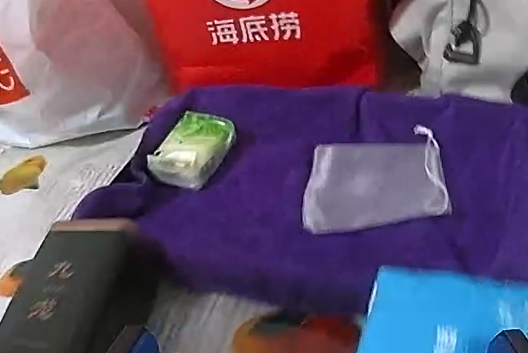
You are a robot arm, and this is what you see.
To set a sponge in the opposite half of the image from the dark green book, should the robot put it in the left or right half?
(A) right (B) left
(A)
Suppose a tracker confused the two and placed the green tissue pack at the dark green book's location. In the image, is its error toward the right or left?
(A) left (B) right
(A)
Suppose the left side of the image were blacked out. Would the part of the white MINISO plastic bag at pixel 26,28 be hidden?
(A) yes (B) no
(A)
